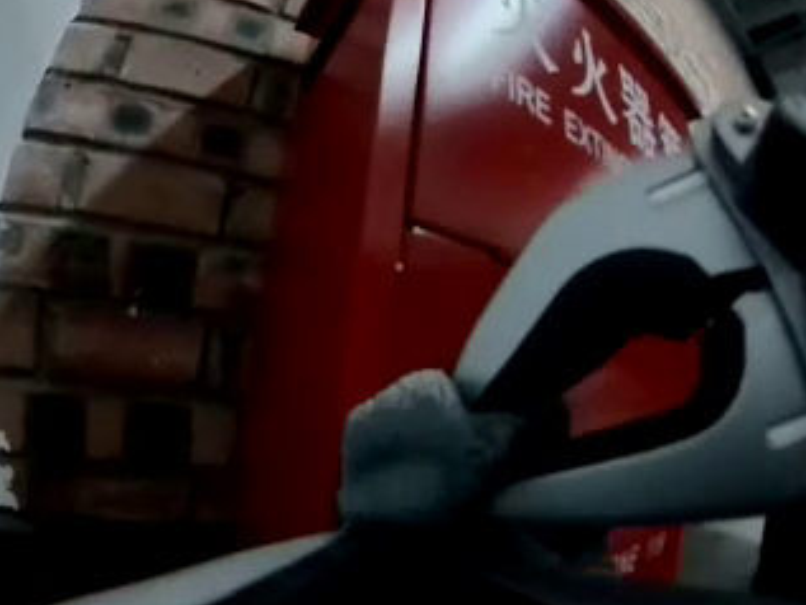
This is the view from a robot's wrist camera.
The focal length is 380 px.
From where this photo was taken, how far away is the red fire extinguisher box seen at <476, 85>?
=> 14.0 centimetres
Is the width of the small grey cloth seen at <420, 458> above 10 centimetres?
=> No
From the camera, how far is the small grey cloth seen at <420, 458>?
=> 9.2 centimetres
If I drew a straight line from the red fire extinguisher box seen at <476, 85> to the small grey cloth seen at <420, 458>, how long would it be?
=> 15.0 centimetres
